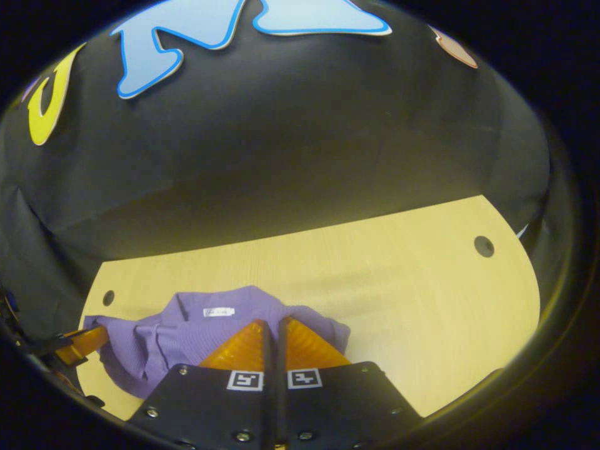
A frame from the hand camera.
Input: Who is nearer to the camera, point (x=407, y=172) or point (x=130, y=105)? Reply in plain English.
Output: It's point (x=130, y=105).
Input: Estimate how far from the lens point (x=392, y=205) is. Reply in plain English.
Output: It's about 368 mm away.
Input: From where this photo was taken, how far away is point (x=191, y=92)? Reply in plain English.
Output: Around 167 mm.
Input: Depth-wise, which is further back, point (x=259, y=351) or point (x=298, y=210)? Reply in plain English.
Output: Point (x=298, y=210) sits farther back.
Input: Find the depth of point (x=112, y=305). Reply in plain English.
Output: About 275 mm.
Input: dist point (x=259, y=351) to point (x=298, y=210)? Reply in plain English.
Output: Estimated: 284 mm.
